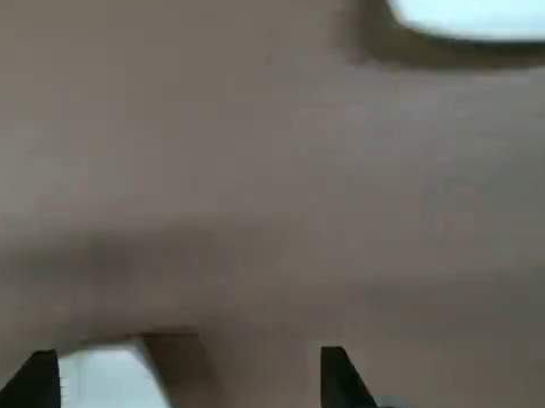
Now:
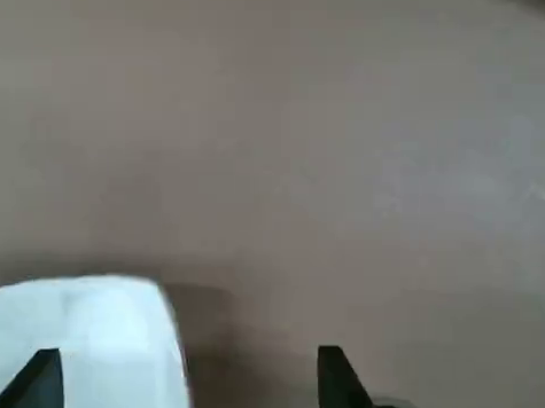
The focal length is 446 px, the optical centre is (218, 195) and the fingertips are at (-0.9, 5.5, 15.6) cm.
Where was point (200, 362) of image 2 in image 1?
[188, 377]
